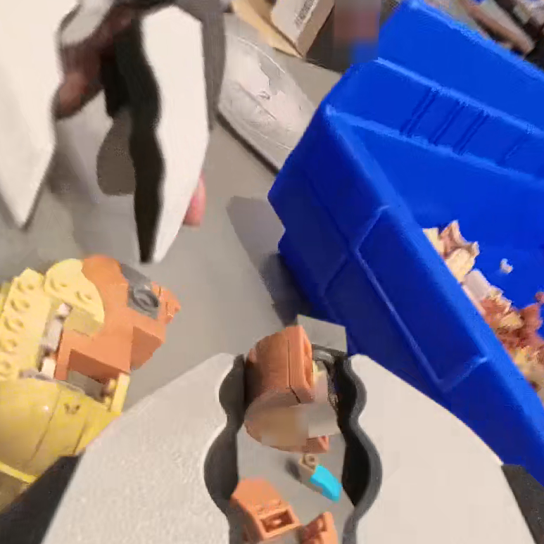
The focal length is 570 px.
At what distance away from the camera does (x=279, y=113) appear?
44.1 cm

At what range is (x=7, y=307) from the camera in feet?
0.510

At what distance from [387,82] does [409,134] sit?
0.037m

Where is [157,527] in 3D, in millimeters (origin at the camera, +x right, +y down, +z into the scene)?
(-17, 37, 75)

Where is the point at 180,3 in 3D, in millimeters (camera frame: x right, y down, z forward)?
(-33, -92, 235)

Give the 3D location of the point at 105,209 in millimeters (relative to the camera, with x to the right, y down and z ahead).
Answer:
(-76, -24, 275)

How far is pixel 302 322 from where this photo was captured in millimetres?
138

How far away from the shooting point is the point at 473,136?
13.13 inches

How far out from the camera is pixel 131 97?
0.739 feet

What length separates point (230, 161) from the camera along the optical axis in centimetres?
36.8

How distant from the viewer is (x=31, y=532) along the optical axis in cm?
7.5

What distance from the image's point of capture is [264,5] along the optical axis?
60.1 centimetres

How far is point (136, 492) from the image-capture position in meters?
0.082
